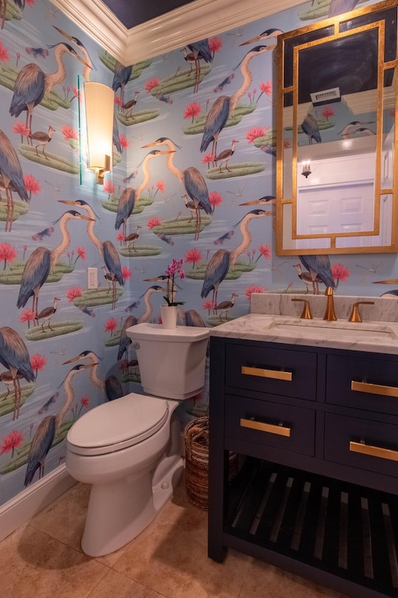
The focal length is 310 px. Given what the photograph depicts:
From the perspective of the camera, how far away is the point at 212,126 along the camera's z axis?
1657mm

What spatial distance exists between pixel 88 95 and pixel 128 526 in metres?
2.01

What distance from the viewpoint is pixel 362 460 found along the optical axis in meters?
0.97

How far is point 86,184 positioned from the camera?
1.69 m

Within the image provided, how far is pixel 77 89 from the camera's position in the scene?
1.60 meters

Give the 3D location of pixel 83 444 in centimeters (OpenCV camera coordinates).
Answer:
(-43, 54, 118)

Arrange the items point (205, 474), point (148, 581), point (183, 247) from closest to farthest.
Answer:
point (148, 581), point (205, 474), point (183, 247)

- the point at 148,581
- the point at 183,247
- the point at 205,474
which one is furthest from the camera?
the point at 183,247

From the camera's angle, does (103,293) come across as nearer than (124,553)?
No

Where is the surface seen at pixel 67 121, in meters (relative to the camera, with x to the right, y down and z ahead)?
(-0.66, -0.89, 1.56)

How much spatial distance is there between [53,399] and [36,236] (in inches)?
31.3

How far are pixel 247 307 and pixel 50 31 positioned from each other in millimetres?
1631

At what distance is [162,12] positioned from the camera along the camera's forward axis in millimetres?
1615

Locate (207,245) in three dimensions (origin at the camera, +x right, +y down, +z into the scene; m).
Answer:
(0.05, -0.30, 1.73)

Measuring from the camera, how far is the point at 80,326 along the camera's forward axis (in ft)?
5.58

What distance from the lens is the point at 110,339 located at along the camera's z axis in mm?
1894

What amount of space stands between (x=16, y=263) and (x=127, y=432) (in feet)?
2.84

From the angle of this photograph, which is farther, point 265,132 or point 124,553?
point 265,132

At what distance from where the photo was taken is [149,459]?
4.30 feet

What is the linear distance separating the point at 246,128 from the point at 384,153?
659mm

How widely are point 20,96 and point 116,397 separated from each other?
164 cm

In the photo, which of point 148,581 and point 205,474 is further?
point 205,474

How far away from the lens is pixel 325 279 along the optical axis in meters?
1.47
